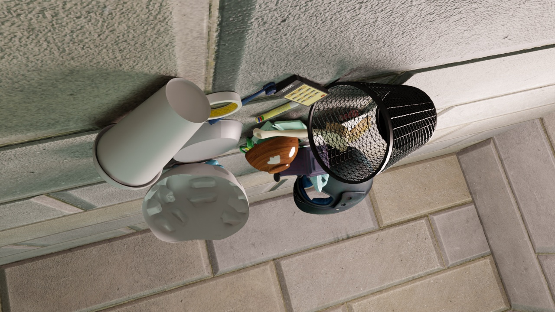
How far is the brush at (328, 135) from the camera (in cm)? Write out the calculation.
Opposite edges: (253, 129), (347, 143)
Real size across the line of sight ≈ 23.0 cm
Size in the image = √((347 − 253)² + (143 − 129)²) = 95 px
Focal length ≈ 400 px
Distance from the camera = focal length × real size ÷ size in the image = 400 × 23.0 ÷ 95 = 96.8 cm
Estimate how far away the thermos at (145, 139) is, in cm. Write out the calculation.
Opposite edges: (101, 176), (206, 96)
Real size across the line of sight ≈ 22.5 cm
Size in the image = √((206 − 101)² + (176 − 96)²) = 132 px
Distance from the camera = focal length × real size ÷ size in the image = 400 × 22.5 ÷ 132 = 68.2 cm
